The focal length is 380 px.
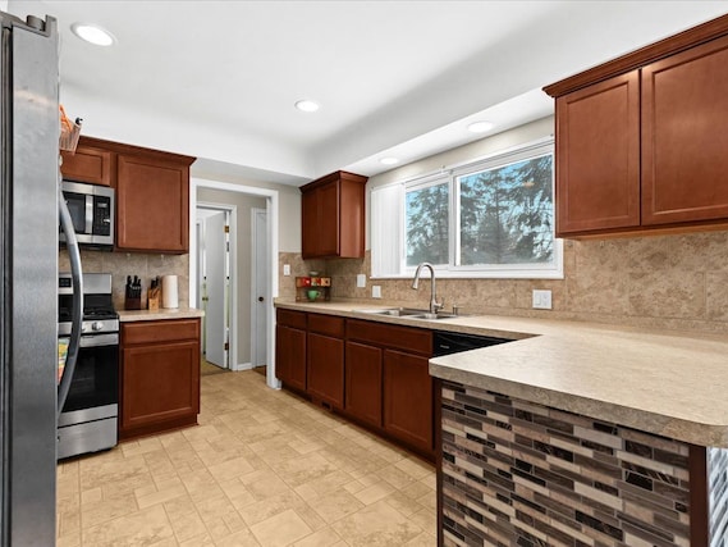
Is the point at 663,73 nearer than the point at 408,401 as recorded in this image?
Yes

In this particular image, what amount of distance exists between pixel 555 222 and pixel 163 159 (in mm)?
2928

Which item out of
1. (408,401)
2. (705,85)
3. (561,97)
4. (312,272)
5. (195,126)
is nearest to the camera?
(705,85)

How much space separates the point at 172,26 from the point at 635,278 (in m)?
2.79

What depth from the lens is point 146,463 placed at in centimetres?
242

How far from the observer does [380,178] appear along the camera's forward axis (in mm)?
3790

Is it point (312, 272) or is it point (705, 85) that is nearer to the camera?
point (705, 85)

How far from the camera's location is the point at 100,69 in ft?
8.04

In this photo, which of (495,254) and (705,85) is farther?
(495,254)

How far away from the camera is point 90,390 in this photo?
2.51 meters

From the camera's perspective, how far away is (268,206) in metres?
4.15

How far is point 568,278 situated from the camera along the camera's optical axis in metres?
2.32

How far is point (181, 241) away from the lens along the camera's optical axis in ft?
10.5

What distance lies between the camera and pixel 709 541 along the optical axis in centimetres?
65

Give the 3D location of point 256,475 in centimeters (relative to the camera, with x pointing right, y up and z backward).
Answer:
(-63, -118, -224)

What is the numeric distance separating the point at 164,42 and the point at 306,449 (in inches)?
103

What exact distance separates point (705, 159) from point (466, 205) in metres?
1.64

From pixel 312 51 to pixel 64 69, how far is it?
1603 mm

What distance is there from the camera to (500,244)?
9.21 ft

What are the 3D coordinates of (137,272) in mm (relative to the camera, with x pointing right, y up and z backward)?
(-1934, 11, -3291)

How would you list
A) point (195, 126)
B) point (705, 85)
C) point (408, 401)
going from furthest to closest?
1. point (195, 126)
2. point (408, 401)
3. point (705, 85)

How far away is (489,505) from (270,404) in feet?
9.40

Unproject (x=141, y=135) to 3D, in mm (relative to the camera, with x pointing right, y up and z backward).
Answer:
(-1764, 1095, -3054)
